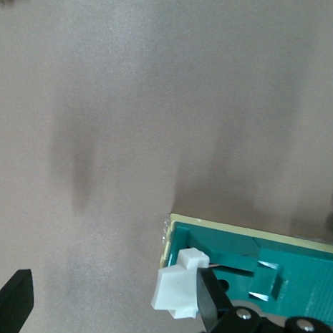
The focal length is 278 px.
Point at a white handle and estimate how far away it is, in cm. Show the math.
Location: (177, 289)
Endpoints: (172, 316), (188, 248)
Size in pixels = √((188 − 172)² + (316 − 248)²) = 70 px
Physical size ≈ 4.0 cm
Distance from the camera = focal length × physical size / size in pixels = 278 × 4.0 / 70 = 15.9 cm
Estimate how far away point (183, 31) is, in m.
0.175
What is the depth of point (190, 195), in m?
0.193
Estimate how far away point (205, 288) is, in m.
0.129
